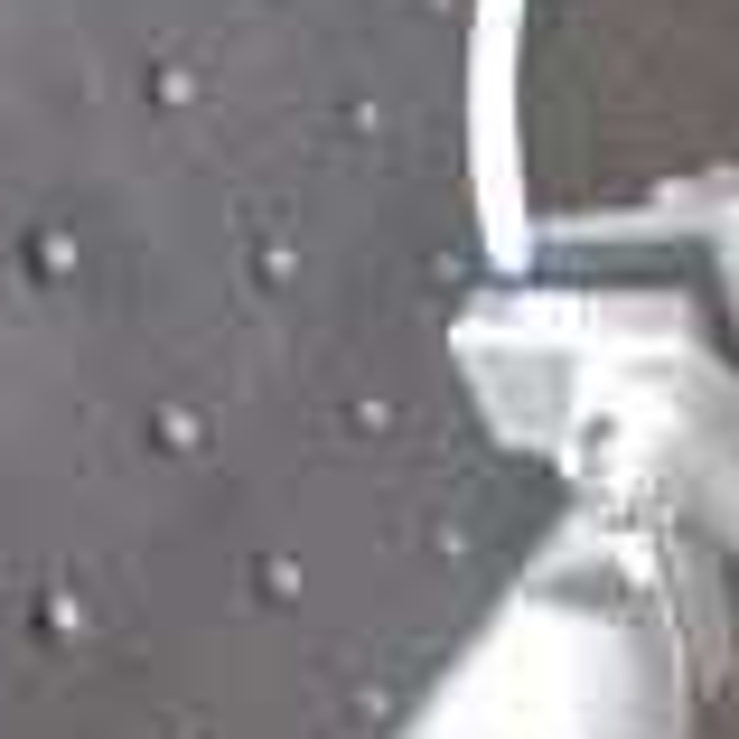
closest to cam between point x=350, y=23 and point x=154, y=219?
point x=154, y=219
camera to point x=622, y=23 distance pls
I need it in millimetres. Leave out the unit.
201
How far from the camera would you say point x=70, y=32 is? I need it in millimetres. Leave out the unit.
120
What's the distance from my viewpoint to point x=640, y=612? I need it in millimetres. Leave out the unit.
156
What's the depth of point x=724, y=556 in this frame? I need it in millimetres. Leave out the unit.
230
